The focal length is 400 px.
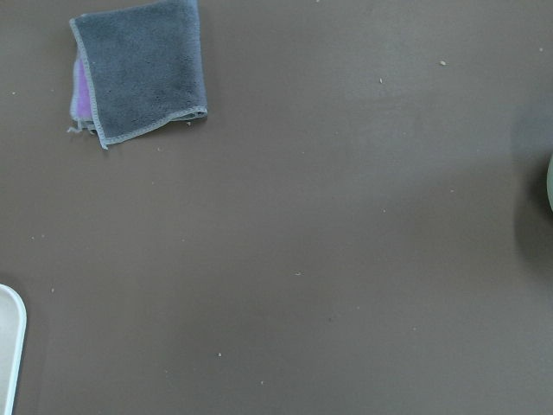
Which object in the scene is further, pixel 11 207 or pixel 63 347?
pixel 11 207

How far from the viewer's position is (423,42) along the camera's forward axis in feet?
1.198

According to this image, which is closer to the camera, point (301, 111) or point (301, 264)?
point (301, 264)

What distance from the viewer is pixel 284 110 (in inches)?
14.50

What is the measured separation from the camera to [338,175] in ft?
1.160

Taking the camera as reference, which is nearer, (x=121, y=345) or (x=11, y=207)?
(x=121, y=345)

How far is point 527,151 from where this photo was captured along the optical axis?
1.117ft

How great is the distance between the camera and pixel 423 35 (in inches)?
14.43

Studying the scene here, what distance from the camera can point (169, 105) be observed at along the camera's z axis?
1.201 ft

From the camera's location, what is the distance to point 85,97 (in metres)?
0.380

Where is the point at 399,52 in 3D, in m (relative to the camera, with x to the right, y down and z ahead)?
(0.112, -0.141, 0.366)

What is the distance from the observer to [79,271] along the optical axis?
0.363m

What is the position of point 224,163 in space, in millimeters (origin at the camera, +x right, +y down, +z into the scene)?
(-49, -39, 366)

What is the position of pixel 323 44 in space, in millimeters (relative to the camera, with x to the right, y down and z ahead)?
(43, -152, 375)

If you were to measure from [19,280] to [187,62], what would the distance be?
25.4 centimetres

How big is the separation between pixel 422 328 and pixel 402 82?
0.705 ft

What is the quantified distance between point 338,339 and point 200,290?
0.407 feet

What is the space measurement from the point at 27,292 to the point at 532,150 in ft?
1.526

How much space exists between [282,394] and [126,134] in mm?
270

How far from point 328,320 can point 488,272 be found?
13.7 cm

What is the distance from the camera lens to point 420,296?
1.084 feet
